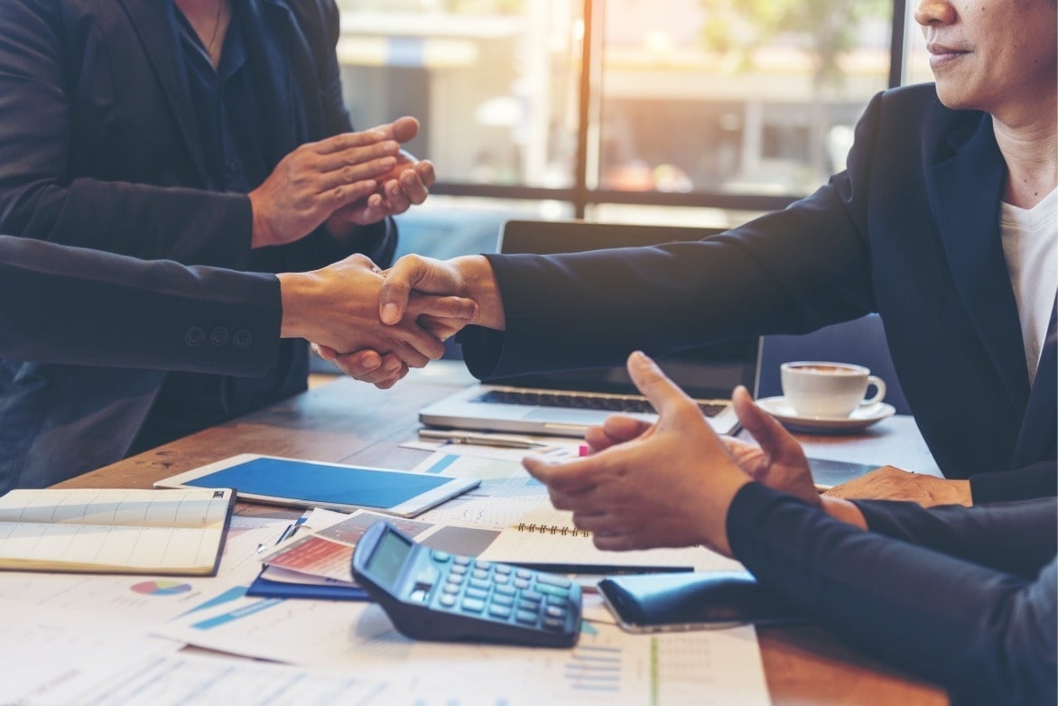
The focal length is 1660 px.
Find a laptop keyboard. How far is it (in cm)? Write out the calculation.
Location: (583, 403)
Endpoints: (471, 400), (723, 409)
Apparent size = √((723 − 471)² + (409 − 400)²) = 252 px
Physical size ≈ 25.8 cm
Distance from the camera = focal length × physical size / apparent size = 1660 × 25.8 / 252 = 170.0 cm
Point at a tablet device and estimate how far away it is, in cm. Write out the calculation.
Location: (323, 483)
Endpoints: (158, 483), (475, 486)
Apparent size = √((475 − 158)² + (486 − 483)²) = 317 px
Physical size ≈ 25.7 cm
Distance from the camera = focal length × physical size / apparent size = 1660 × 25.7 / 317 = 134.6 cm
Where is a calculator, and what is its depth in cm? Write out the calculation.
Location: (462, 594)
Endpoints: (352, 564), (579, 624)
Apparent size = √((579 − 352)² + (624 − 564)²) = 235 px
Physical size ≈ 15.1 cm
Distance from the camera = focal length × physical size / apparent size = 1660 × 15.1 / 235 = 106.7 cm
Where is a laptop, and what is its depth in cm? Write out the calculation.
Location: (607, 382)
Endpoints: (419, 413), (756, 338)
Apparent size = √((756 − 419)² + (413 − 338)²) = 345 px
Physical size ≈ 36.0 cm
Distance from the camera = focal length × physical size / apparent size = 1660 × 36.0 / 345 = 173.2 cm
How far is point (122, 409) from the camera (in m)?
1.54
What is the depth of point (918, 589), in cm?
103.8
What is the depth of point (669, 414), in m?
1.12
